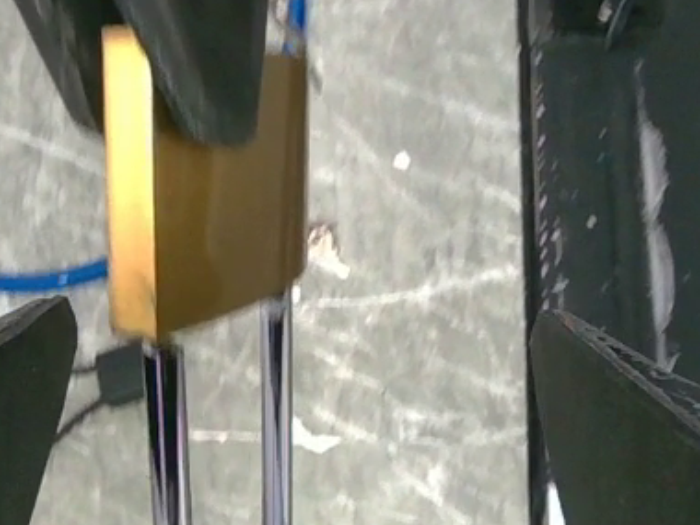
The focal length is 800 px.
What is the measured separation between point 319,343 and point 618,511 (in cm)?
36.6

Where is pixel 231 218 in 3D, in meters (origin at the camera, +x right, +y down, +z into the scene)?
(-0.019, -0.007, 0.129)

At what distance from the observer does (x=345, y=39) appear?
0.531m

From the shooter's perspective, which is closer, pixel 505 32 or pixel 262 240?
pixel 262 240

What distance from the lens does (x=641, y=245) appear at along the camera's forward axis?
46.2 centimetres

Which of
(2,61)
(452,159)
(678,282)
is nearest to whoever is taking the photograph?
(678,282)

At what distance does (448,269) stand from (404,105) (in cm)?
11.4

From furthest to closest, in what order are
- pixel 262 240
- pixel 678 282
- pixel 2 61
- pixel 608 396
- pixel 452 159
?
pixel 2 61 > pixel 452 159 > pixel 678 282 > pixel 262 240 > pixel 608 396

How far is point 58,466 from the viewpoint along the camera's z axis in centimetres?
46.4

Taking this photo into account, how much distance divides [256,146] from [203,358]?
14.02 inches

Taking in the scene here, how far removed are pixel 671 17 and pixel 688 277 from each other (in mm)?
173

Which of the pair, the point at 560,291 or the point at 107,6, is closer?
the point at 107,6

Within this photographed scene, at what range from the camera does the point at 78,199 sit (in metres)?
0.517

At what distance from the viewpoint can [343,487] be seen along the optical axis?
443 millimetres

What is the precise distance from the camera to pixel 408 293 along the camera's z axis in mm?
472

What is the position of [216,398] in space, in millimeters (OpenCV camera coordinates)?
(-78, 79, 466)

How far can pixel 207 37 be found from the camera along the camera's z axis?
0.354 feet

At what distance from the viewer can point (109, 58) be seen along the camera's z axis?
4.36 inches

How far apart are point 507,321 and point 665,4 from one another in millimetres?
234

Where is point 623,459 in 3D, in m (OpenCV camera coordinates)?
(0.036, 0.026, 0.105)

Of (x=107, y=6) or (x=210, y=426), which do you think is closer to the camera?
(x=107, y=6)

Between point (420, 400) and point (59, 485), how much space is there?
0.214m

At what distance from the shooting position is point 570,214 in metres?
0.473
